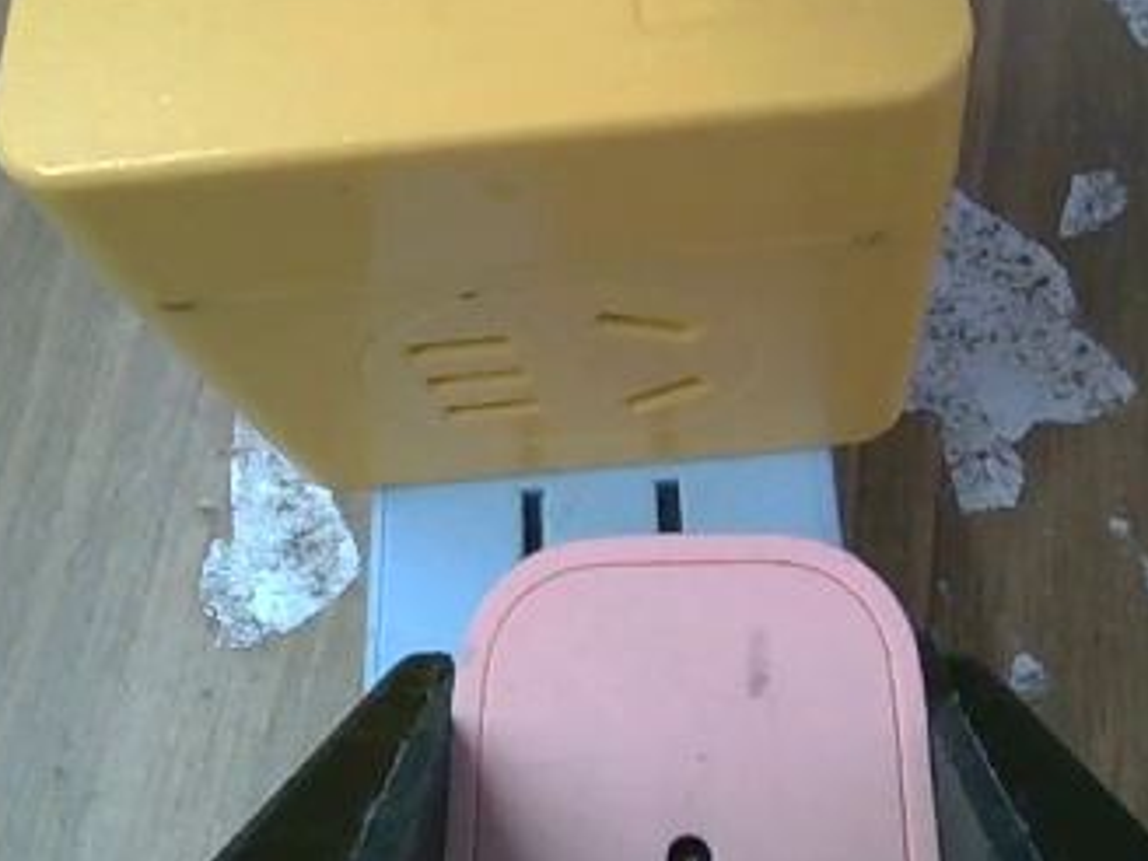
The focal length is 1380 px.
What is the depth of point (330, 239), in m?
0.085
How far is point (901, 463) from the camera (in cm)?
15.6
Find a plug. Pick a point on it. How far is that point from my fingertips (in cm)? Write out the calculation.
Where the fingertips would meet: at (691, 735), depth ≈ 9.6 cm
Plug: at (687, 820), depth ≈ 7.7 cm
Ahead = object depth - fingertip depth = 7.7 - 9.6 = -1.9 cm
Right of the fingertips ≈ 0.0 cm
Down from the fingertips ≈ -0.2 cm
Distance = √(ahead² + right² + down²) = √((-1.9)² + 0.0² + (-0.2)²) = 1.9 cm
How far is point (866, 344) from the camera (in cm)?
10.6
